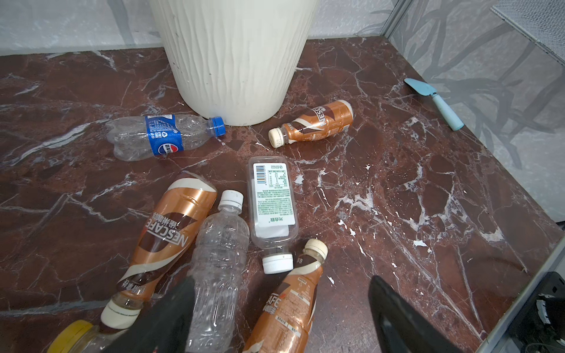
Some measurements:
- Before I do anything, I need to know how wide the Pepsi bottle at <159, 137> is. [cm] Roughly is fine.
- 6 centimetres
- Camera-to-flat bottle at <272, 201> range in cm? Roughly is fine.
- 28 centimetres
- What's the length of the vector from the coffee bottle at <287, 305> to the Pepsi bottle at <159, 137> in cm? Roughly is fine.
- 26 centimetres
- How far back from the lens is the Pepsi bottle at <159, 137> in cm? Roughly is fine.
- 28 centimetres
